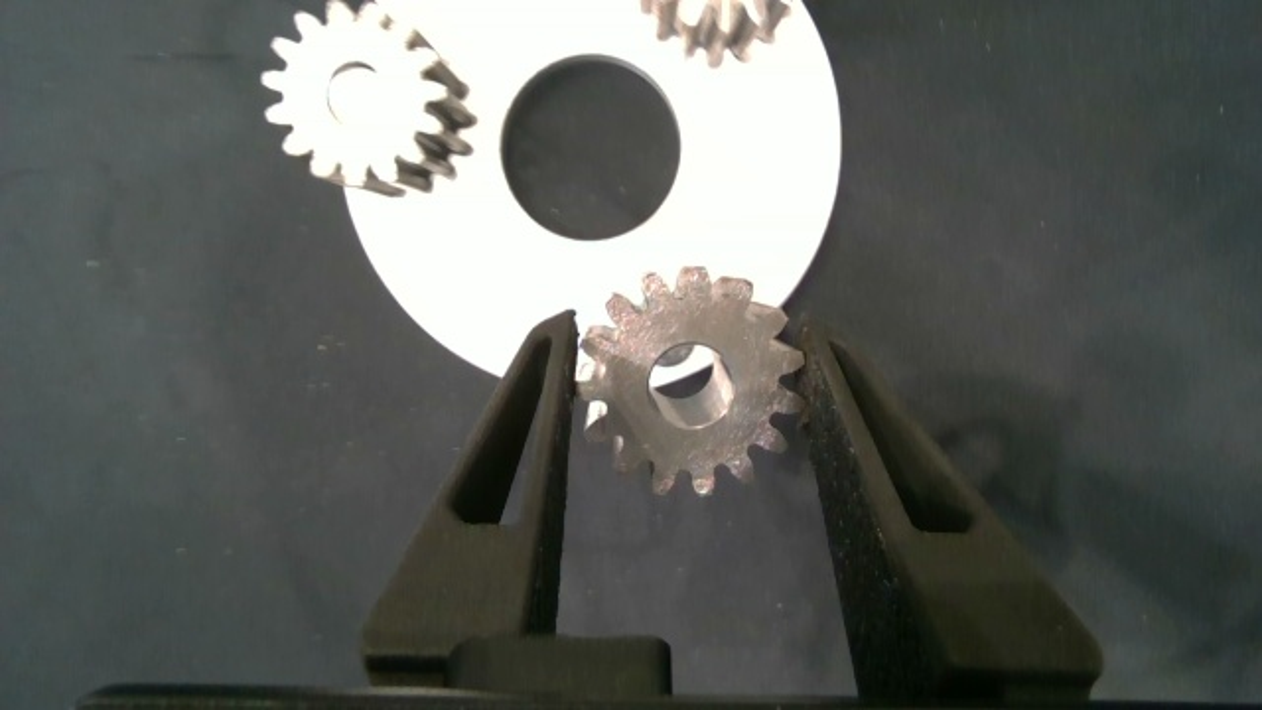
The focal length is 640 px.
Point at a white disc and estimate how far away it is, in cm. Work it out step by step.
Pixel: (484, 275)
Opposite edges: (434, 188), (835, 188)
Size in the image = 835 − 434 = 401 px
Real size ≈ 11.3 cm
Depth = focal length × real size / size in the image = 640 × 11.3 / 401 = 18.0 cm
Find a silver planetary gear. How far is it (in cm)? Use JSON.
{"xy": [734, 30], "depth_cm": 16.5}
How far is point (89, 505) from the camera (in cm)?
19.7
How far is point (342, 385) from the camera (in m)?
0.19
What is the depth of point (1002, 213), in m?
0.19
